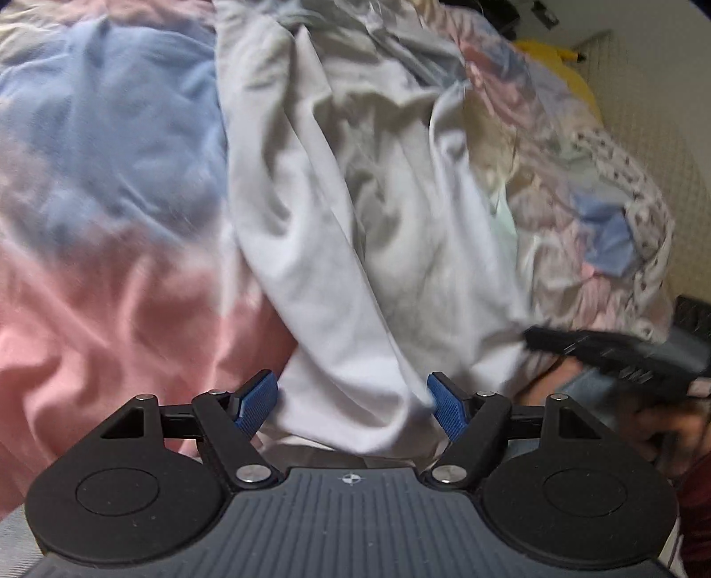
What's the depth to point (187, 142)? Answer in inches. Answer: Around 6.3 in
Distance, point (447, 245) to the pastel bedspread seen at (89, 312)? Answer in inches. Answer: Around 9.0 in
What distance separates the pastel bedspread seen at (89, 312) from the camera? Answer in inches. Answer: Around 4.6 in
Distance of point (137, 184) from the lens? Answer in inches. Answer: Around 5.5 in
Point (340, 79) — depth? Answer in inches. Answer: Around 9.8 in
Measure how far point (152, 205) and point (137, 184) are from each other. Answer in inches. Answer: Around 0.6 in
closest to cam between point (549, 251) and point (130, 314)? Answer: Point (130, 314)
